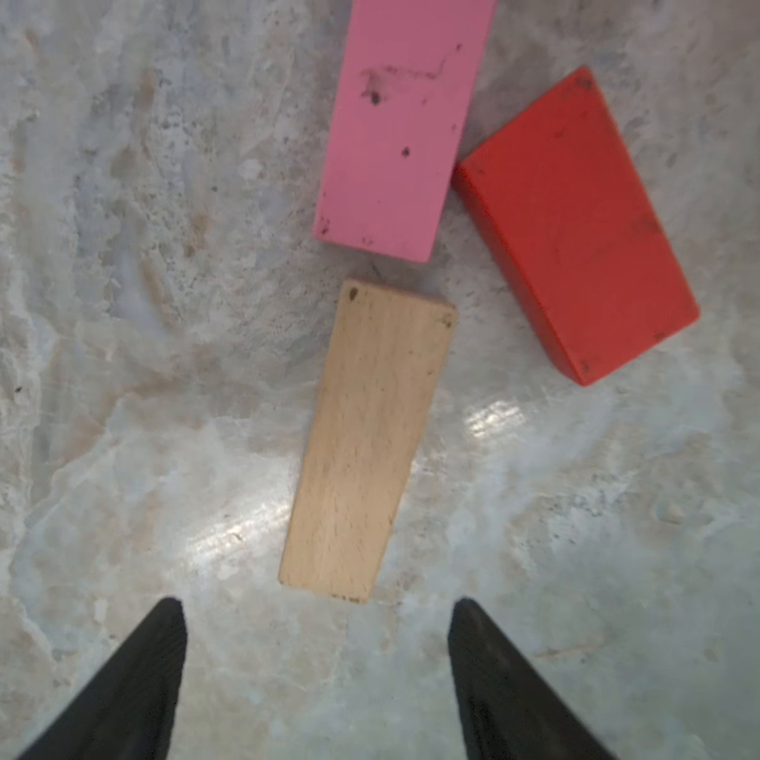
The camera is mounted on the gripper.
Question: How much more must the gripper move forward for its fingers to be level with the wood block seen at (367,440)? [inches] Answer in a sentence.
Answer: In the pointing direction, the distance still to close between the jaws and the wood block seen at (367,440) is 1.5 in.

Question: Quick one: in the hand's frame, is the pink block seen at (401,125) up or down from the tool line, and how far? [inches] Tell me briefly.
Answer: Shift 3.7 in up.

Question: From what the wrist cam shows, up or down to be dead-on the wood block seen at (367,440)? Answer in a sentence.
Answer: In image space, the end effector points at the wood block seen at (367,440) after moving up.

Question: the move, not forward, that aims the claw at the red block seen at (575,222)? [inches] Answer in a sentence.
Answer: The planar move that aligns the end effector with the red block seen at (575,222) is 2.3 in right and 2.9 in up.

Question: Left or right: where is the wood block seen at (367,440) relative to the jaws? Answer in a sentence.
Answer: With respect to the fingers, the wood block seen at (367,440) is located on the right.

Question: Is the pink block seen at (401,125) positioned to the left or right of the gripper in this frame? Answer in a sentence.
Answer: The side of the gripper that the pink block seen at (401,125) is on is the right.

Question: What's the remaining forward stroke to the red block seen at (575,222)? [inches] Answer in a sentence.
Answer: Ignoring sideways offset, the red block seen at (575,222) is ahead of the fingertips along the gripper's axis by 1.6 in.

